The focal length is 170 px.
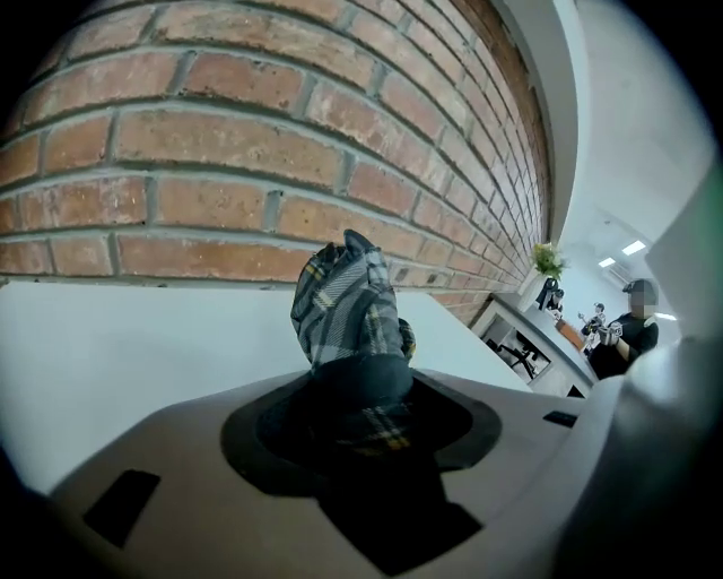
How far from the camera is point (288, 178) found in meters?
0.156

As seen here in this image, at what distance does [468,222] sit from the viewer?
0.348 metres

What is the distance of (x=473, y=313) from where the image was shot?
2.739ft

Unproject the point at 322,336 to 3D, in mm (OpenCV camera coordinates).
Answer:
(-24, 29, 100)

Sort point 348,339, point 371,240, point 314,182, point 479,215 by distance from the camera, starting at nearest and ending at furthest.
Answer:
point 348,339
point 314,182
point 371,240
point 479,215

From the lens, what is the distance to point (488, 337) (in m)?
1.734

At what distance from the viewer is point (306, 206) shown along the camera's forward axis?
0.601 ft

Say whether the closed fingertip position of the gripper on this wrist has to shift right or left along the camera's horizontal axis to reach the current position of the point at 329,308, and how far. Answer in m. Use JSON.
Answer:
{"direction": "left", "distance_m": 0.028}

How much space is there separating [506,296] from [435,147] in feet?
3.476

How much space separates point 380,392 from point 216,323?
0.188 metres

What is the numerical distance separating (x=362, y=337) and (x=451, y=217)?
1.084ft

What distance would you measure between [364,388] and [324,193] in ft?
0.654

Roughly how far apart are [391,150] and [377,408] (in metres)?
0.267

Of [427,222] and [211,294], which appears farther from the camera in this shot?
[427,222]

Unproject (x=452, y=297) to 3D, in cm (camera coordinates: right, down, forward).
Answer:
(30.6, 2.9, 53.7)

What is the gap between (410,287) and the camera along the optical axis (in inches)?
14.77

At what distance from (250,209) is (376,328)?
17.8cm

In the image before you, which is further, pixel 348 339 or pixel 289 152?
pixel 289 152

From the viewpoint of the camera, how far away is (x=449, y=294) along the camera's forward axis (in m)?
0.509

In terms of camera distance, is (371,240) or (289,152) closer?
(289,152)

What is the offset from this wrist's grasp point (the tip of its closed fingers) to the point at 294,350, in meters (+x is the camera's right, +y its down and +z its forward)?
(-0.081, 0.012, 0.062)

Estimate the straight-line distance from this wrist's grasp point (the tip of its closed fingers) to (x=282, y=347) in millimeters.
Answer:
110

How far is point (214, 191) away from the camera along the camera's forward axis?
0.413ft

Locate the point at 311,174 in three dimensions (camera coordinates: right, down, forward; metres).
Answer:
(-0.056, -0.127, 0.164)

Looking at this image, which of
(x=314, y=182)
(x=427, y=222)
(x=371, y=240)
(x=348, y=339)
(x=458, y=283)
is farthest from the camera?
(x=458, y=283)

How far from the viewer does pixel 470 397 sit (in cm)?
6.8

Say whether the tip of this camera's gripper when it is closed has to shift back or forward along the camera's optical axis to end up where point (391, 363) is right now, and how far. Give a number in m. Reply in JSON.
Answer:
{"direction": "back", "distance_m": 0.019}
